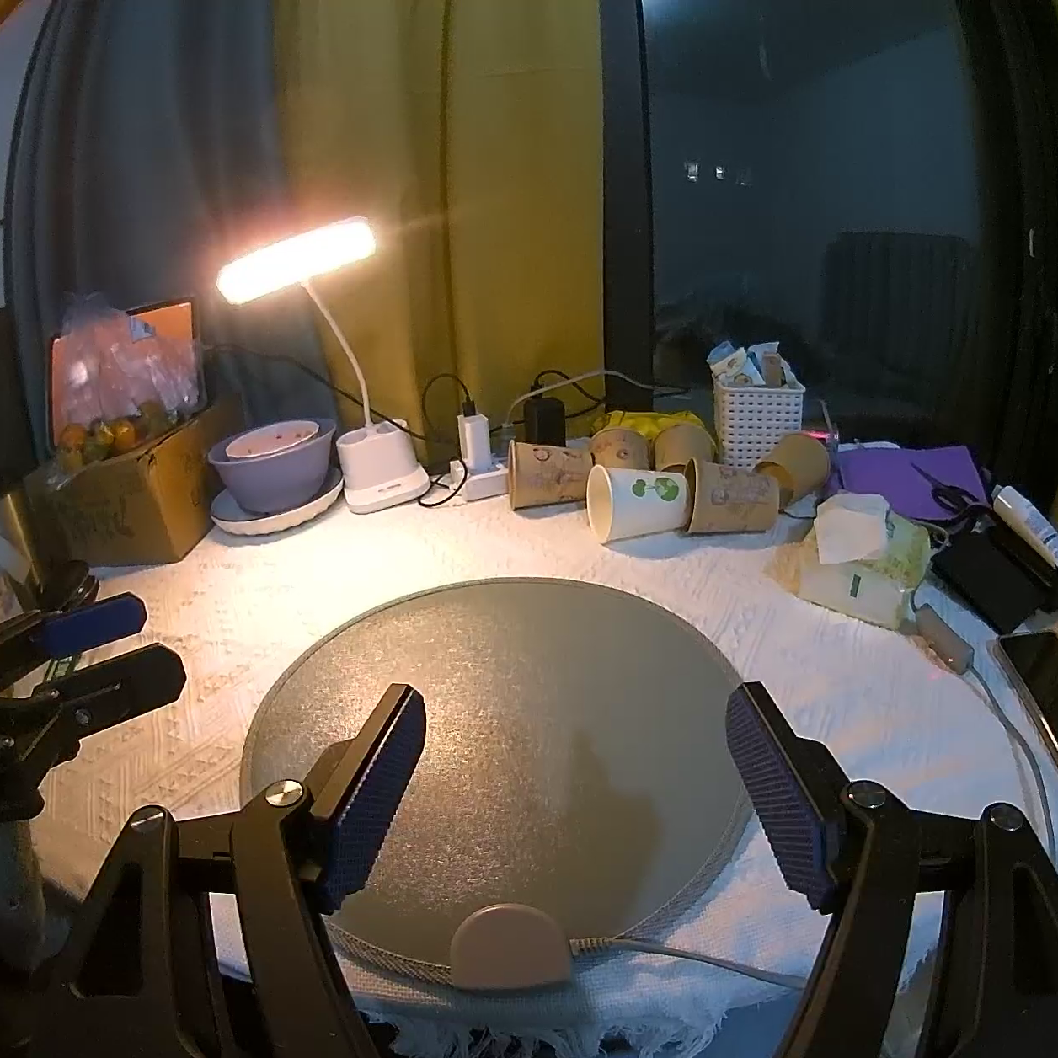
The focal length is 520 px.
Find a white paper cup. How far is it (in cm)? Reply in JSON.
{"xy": [627, 504], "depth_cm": 45.0}
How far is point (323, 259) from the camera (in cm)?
37.7
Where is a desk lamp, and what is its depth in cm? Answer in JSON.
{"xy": [380, 465], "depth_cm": 58.6}
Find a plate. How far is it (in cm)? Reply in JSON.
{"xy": [226, 511], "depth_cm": 51.5}
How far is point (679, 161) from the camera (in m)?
0.532
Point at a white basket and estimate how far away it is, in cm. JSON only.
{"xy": [754, 419], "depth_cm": 55.3}
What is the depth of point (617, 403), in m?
0.658
